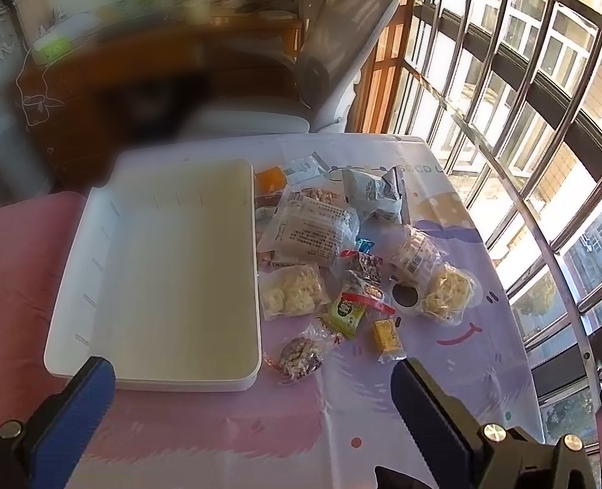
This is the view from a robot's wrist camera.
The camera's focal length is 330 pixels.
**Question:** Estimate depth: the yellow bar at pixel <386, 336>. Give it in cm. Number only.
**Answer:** 39.6

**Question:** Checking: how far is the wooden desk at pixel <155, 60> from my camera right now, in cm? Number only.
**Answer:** 99.2

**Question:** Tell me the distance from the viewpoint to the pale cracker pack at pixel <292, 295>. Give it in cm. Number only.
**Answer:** 40.7

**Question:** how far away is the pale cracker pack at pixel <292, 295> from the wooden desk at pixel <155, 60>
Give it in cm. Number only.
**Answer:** 107.5

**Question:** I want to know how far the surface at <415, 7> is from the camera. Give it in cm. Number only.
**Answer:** 72.9

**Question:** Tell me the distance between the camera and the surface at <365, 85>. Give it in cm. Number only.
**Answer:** 97.8

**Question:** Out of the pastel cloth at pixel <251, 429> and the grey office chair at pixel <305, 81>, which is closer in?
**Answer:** pastel cloth

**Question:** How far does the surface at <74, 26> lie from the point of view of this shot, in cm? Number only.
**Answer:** 97.9

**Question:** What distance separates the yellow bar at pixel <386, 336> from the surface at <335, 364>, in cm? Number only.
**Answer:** 7.4

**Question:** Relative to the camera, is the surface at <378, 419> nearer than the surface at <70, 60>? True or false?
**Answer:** True

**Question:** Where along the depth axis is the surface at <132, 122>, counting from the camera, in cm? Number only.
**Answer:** 149.3

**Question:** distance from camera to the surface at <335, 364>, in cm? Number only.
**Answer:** 38.8

